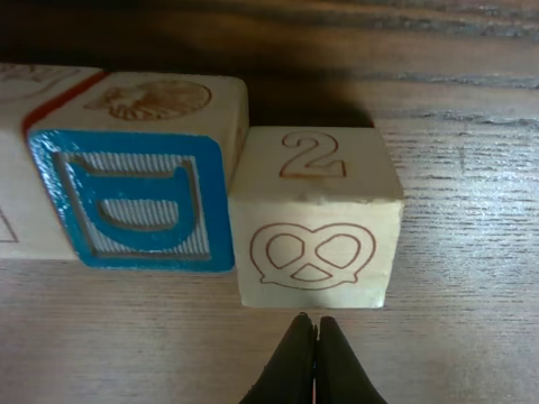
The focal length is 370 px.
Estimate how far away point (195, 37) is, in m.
0.075
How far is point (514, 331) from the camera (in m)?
0.134
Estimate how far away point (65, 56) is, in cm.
7.7
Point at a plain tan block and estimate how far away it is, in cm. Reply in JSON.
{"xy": [8, 225], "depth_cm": 6.4}
